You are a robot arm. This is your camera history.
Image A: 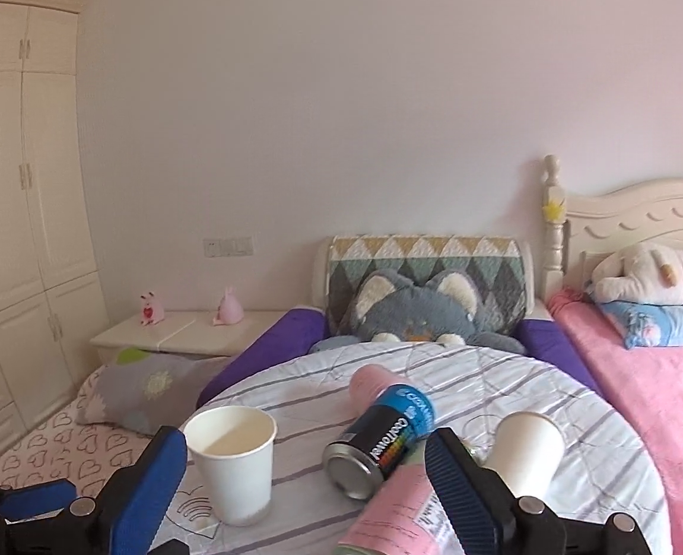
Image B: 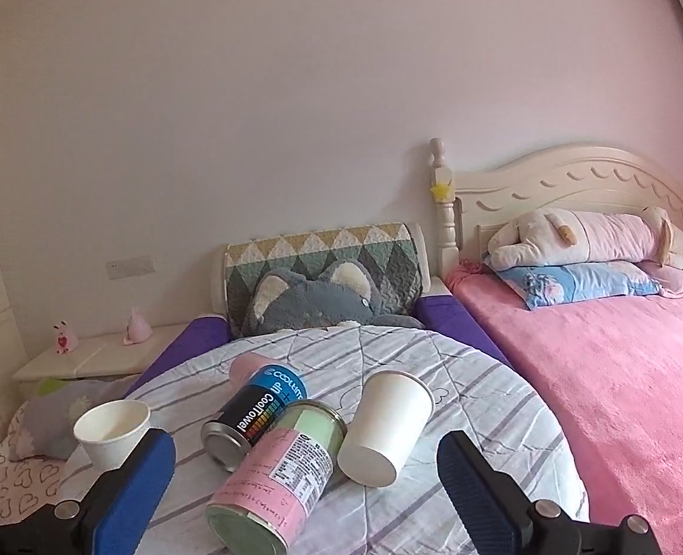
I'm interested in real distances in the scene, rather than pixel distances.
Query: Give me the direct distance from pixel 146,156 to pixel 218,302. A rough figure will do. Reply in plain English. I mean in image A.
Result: Around 3 ft.
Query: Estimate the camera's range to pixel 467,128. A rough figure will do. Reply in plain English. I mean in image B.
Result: Close to 4 ft.
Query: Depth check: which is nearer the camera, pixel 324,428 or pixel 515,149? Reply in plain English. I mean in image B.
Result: Pixel 324,428.
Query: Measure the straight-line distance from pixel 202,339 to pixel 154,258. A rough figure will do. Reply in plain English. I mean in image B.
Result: I'd say 2 ft.
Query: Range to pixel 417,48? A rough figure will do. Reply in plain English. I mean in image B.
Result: Its depth is about 4 ft.
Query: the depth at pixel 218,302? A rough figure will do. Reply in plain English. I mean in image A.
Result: Roughly 5 ft from the viewpoint.
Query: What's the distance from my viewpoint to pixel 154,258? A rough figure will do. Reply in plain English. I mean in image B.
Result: The camera is 5 ft from pixel 154,258.
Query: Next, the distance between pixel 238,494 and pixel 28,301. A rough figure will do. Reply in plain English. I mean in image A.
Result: Straight line: 6 ft.
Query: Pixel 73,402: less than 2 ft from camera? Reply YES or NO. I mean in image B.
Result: NO
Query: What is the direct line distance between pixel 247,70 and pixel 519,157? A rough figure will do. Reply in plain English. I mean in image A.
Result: Somewhere around 4 ft.
